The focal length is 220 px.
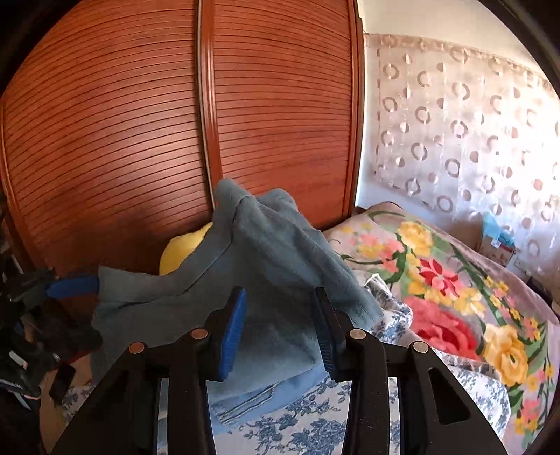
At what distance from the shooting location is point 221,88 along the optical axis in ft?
1.800

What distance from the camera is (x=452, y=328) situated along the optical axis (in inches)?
20.03

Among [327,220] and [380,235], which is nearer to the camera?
[380,235]

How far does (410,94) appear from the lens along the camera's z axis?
122.1 centimetres

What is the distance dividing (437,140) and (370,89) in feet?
2.506

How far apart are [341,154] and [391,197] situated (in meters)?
1.117

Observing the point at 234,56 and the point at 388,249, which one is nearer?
the point at 234,56

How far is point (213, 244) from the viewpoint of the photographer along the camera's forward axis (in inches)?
7.97

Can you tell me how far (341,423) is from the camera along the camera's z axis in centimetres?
17.8

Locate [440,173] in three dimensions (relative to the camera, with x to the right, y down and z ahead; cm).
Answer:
(130.2, -53.6, 131.7)

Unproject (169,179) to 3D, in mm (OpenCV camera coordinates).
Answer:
(-349, -200, 625)

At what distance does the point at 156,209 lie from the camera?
25.26 inches

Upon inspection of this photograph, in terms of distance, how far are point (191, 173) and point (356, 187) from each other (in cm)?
94.8

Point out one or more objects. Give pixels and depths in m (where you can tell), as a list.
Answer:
- wooden wardrobe (140, 121): 0.481 m
- bed (487, 390)
- pants (265, 280): 0.167 m
- flowered blanket (455, 280): 0.676 m

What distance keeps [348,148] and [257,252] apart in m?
1.029

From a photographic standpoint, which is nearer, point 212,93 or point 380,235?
point 212,93

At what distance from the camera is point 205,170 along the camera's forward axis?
68.8cm

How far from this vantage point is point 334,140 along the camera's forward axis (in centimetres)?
91.7
